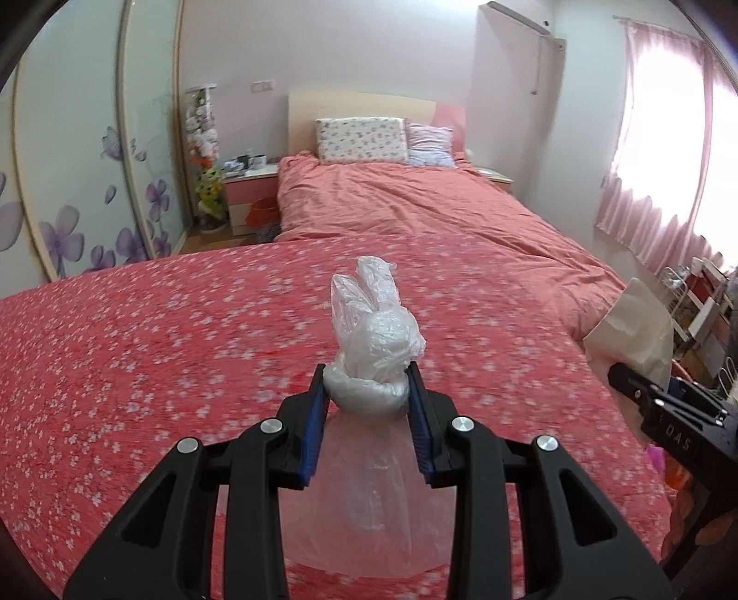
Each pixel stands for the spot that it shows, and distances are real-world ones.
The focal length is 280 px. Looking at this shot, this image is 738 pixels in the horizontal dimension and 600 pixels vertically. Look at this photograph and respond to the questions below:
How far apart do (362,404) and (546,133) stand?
11.408 ft

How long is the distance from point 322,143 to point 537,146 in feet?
7.882

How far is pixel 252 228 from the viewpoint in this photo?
1852 millimetres

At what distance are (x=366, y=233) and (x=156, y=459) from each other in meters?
0.961

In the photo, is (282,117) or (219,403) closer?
(219,403)

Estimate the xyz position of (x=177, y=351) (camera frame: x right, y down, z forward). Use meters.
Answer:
(-0.192, 0.050, 0.238)

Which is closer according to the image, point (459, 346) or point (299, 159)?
point (459, 346)

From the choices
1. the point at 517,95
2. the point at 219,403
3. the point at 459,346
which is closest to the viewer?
the point at 219,403

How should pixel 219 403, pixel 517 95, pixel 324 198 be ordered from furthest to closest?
pixel 517 95 → pixel 324 198 → pixel 219 403

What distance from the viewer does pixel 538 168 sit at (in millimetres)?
2532

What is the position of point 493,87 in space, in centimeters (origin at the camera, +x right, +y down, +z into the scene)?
(119.2, -203.1, 193.9)

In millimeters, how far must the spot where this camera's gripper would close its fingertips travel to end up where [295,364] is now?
133

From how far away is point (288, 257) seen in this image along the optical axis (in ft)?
1.257

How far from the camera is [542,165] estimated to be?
2.462 metres

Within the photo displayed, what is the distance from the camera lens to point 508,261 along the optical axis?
950 mm

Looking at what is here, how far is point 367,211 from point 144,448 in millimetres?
1153

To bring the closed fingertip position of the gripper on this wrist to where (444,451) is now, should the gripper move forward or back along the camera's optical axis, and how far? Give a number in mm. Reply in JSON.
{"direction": "back", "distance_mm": 62}

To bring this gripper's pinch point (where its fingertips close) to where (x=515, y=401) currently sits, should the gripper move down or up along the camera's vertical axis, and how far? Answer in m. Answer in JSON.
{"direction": "down", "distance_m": 0.058}

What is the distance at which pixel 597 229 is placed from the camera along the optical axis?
1.982m

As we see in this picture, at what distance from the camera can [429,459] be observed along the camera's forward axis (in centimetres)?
6.6

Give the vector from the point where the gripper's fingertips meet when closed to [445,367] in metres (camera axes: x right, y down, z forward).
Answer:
(0.072, 0.027, 0.125)

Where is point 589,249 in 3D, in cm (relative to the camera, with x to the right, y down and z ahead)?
(215.0, -49.9, 211.6)

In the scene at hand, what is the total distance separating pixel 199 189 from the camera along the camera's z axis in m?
1.790

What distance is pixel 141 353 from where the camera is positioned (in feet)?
0.743

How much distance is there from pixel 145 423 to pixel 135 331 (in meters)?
0.130

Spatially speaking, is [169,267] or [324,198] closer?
[169,267]

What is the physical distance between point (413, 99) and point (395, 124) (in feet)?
1.134
